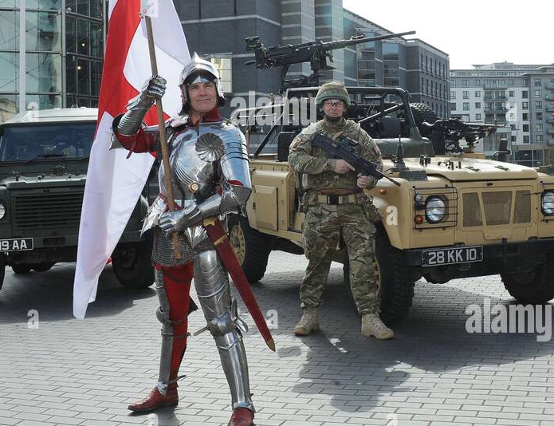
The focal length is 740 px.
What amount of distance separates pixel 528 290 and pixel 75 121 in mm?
6346

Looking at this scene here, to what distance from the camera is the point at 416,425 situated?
4.42 meters

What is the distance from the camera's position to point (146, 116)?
4.86m

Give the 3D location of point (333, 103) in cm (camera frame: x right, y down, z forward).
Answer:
(51, -99, 662)

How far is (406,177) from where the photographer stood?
651 cm

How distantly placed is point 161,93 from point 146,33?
2.35 ft

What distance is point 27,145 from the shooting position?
10.1 meters

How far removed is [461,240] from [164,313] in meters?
3.03

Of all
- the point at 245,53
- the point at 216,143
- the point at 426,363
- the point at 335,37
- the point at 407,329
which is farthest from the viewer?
the point at 335,37

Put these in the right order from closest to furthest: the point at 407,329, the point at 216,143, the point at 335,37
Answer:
the point at 216,143 < the point at 407,329 < the point at 335,37

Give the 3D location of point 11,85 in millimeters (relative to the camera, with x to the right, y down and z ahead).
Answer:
(-14055, -6730, 38719)

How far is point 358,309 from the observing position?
21.9 ft

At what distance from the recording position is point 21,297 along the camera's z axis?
32.3ft

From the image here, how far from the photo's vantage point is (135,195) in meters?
4.84

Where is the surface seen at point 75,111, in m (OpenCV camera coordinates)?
(-2.99, -1.51, 10.87)

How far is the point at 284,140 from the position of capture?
8226 millimetres

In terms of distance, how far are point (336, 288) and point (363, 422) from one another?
5.02 metres

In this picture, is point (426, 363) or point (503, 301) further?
point (503, 301)

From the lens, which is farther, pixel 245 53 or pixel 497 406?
pixel 245 53

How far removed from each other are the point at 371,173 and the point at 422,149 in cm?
188

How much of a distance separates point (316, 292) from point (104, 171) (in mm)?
2711

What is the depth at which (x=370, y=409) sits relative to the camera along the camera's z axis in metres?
4.73

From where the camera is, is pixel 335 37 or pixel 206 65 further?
pixel 335 37
